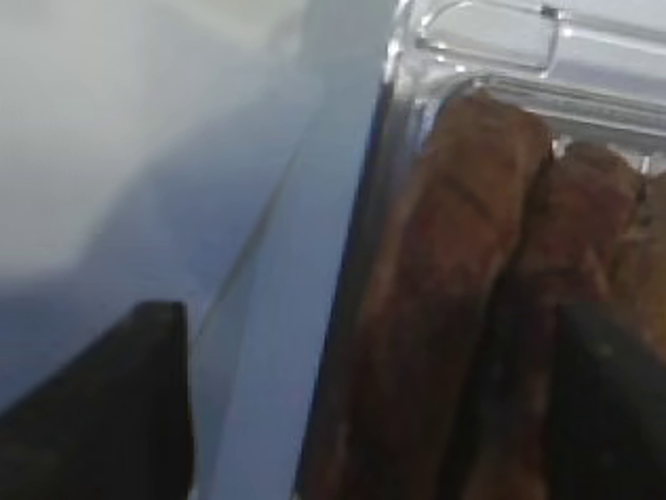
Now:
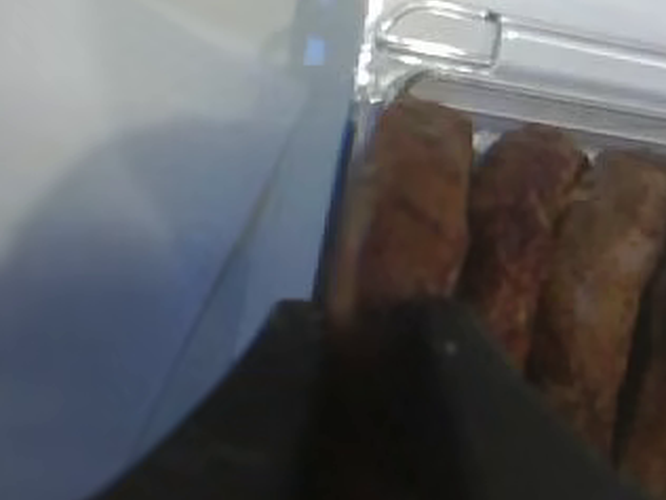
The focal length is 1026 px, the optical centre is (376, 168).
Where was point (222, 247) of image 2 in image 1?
[218, 260]
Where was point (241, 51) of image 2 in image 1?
[246, 39]
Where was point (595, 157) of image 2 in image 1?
[648, 177]
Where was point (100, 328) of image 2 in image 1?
hidden
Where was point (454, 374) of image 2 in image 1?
on the gripper
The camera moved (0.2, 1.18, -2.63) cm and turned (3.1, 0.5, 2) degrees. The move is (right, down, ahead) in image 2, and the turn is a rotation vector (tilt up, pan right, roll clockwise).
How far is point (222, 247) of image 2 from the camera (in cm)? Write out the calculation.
Match in image 1: (218, 260)
Lens distortion: small
Without the rotation = (218, 260) rotated by (-3.1, -0.5, -2) degrees = (212, 322)
Disparity in y = 322 - 247 = 75 px
Pixels from centre = 322 - 168 = 154 px
Depth = (focal length * move down - pixels from centre * move ahead) / disparity = (1026 * 1.18 - 154 * (-2.63)) / 75 = (1210.68 - (-405.02)) / 75 = 1615.7 / 75 = 21.5 cm
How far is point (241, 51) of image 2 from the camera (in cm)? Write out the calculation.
Match in image 1: (246, 39)
Lens distortion: small
Without the rotation = (246, 39) rotated by (-3.1, -0.5, -2) degrees = (234, 100)
Disparity in y = 100 - 51 = 49 px
Pixels from centre = 100 - 168 = -68 px
Depth = (focal length * move down - pixels from centre * move ahead) / disparity = (1026 * 1.18 - (-68) * (-2.63)) / 49 = (1210.68 - 178.84) / 49 = 1031.84 / 49 = 21.1 cm
